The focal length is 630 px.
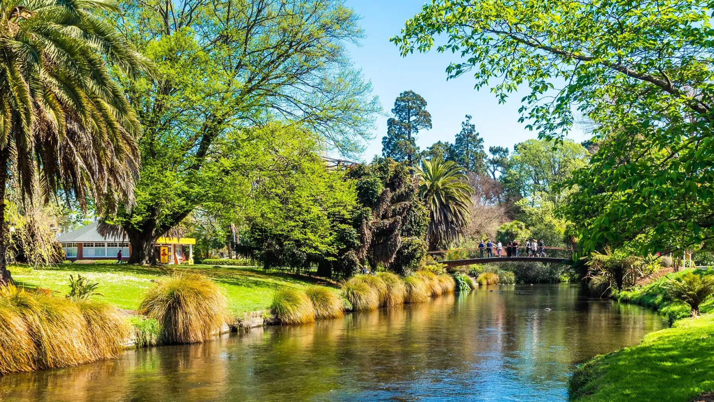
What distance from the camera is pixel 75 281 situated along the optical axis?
19.6 m

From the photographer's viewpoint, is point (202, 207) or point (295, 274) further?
point (295, 274)

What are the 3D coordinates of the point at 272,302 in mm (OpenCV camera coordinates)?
(-3478, 4212, 25808)

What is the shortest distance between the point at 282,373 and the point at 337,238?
843 inches

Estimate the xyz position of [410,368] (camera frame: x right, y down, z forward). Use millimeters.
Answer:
(1389, 4343, 16147)

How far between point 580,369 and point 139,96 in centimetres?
2255

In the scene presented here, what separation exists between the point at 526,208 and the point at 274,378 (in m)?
65.7

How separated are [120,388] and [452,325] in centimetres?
1619

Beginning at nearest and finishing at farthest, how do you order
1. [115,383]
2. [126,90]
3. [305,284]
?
[115,383] < [126,90] < [305,284]

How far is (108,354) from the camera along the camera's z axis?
660 inches

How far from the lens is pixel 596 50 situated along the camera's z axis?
8.29 m

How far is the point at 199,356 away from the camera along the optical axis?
57.0ft

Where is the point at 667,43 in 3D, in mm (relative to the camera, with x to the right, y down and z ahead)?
(3925, -1989, 7951)

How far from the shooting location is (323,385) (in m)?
14.0

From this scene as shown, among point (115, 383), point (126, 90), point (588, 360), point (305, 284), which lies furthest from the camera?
point (305, 284)

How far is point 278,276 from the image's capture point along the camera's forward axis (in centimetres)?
3586

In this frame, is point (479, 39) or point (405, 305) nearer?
point (479, 39)

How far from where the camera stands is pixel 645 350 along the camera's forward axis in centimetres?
1393

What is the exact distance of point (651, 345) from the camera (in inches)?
582

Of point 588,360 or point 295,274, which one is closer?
point 588,360

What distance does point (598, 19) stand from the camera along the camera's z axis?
8.71 metres

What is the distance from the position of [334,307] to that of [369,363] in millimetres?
12009

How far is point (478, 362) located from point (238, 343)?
25.1 feet
